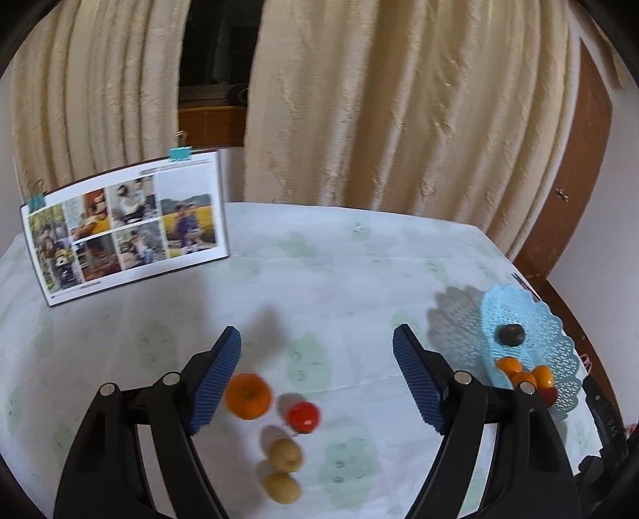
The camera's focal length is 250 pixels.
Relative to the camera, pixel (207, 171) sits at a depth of ten inches.
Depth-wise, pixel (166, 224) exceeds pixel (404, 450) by four inches.
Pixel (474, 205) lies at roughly thirty inches from the camera.
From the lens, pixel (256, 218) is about fifteen inches away.
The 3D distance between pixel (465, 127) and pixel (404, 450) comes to thirty-four inches.
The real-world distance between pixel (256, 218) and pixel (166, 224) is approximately six inches.
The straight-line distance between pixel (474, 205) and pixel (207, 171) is thirty-five inches.
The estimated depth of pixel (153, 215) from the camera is ten inches.
